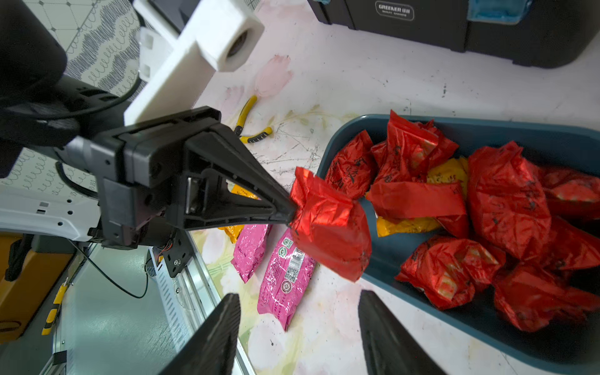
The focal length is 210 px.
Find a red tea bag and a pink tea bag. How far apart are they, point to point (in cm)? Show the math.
Red tea bag: at (330, 225), depth ≈ 12.9 cm
Pink tea bag: at (290, 268), depth ≈ 29.4 cm
Gap in the image plane ≈ 9.2 cm
Depth gap = 29.4 − 12.9 = 16.5 cm
Straight-line distance = √(gap in the image plane² + depth gap²) = √(9.2² + 16.5²) = 18.9 cm
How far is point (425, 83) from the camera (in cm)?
29.6
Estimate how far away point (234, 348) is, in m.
0.089
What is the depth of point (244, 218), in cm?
15.5
